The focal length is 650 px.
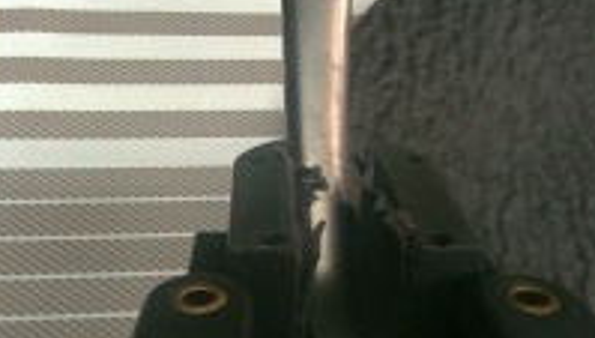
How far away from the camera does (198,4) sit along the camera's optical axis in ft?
0.832

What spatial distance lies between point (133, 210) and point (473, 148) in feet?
0.386

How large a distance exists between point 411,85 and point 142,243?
107mm

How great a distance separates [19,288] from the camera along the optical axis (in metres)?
0.191

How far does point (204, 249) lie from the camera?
0.085 meters

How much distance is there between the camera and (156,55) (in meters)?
0.239

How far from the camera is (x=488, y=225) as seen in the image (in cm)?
21.4

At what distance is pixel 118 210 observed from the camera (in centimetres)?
20.7

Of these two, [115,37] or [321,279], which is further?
[115,37]

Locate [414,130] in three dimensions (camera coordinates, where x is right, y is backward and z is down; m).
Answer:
(0.039, -0.224, -0.013)

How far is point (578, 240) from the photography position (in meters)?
0.218

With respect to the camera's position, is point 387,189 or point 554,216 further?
point 554,216

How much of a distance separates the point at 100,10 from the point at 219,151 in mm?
76

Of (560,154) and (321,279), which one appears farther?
(560,154)

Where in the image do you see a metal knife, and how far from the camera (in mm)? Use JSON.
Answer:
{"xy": [321, 43], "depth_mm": 104}

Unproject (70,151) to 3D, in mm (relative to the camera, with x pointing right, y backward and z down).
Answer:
(-76, -215, -6)

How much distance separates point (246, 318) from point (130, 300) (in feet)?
0.444

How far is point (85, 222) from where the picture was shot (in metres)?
0.204
